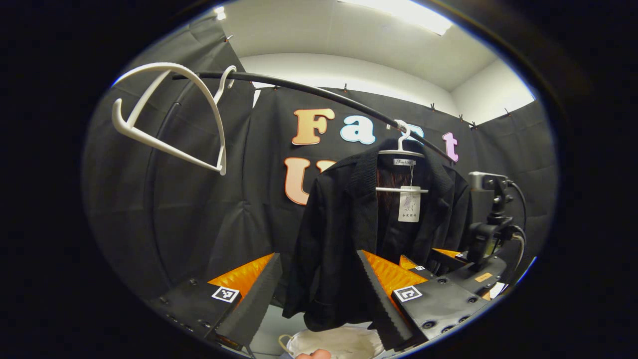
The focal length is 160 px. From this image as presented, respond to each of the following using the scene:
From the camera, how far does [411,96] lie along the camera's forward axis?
104.7cm

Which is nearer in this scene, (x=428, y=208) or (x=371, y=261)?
(x=371, y=261)

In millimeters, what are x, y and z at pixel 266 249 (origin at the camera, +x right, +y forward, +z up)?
(-313, 865, -467)

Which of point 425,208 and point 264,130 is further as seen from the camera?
point 264,130

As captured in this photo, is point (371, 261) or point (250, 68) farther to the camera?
point (250, 68)

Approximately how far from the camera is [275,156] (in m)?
0.957

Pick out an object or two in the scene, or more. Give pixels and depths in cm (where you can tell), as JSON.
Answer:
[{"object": "black rail", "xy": [309, 89], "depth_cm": 24.1}, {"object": "white laundry hamper", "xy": [344, 344]}, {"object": "black jacket", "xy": [344, 234], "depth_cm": 31.3}, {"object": "paper tag", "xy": [409, 203], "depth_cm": 30.8}, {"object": "empty white hanger", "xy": [169, 117]}]

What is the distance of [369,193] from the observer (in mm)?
293

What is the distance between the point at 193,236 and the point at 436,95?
209.3 centimetres

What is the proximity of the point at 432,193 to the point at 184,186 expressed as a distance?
82.6 centimetres

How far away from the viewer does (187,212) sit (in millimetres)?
506

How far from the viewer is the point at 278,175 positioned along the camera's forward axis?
93.7 cm

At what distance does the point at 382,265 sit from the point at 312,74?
154.6 centimetres

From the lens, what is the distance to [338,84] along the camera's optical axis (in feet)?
3.520

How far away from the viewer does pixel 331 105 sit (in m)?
0.957

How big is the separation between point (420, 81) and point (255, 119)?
1.731m

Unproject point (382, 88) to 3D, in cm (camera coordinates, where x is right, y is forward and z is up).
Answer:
(57.1, 109.6, 94.0)

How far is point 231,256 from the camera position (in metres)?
0.723
